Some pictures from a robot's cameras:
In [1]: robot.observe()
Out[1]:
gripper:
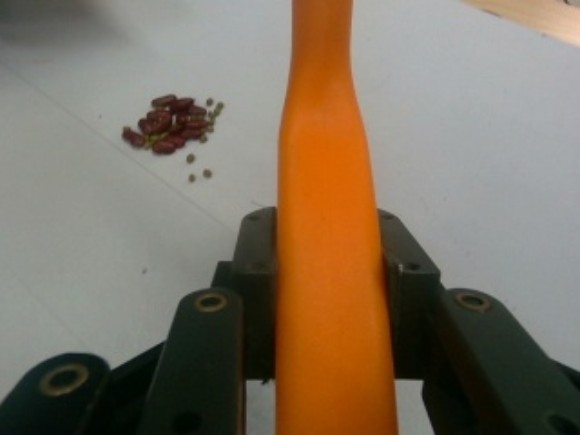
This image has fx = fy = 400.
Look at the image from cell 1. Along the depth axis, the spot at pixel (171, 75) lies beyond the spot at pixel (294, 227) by 0.201 m.
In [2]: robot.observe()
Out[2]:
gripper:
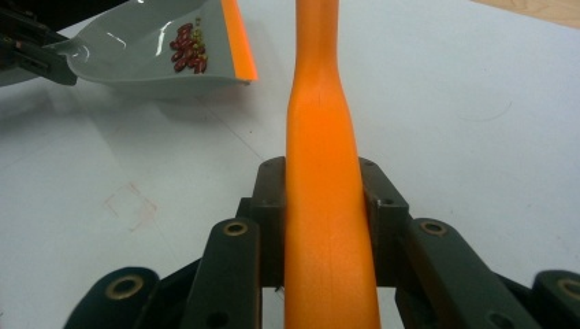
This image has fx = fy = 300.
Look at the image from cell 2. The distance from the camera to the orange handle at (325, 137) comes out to 0.096 m.
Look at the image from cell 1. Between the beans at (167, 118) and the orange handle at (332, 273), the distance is 0.212 m.
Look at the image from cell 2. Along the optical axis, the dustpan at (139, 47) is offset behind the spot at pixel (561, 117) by 0.121 m.
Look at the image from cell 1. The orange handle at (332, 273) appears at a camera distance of 0.082 m.
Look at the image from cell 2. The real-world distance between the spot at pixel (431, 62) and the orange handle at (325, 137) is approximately 0.235 m.
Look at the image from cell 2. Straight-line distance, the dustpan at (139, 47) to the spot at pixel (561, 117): 0.407 m.
